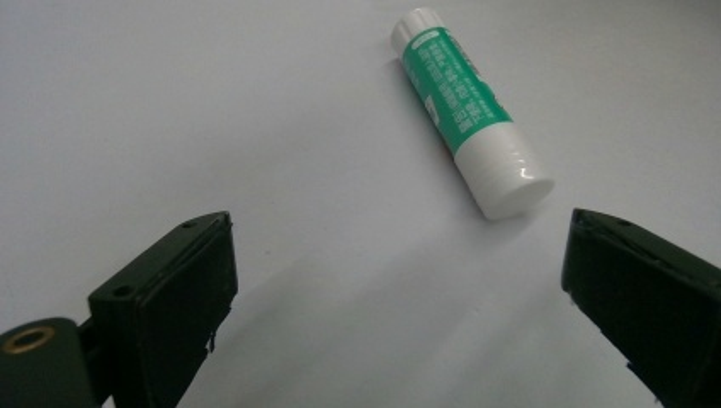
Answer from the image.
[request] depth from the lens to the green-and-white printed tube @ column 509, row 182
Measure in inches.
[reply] Roughly 4.8 in from the viewpoint.
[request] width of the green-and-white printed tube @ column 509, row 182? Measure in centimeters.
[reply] That'd be about 2.3 cm.
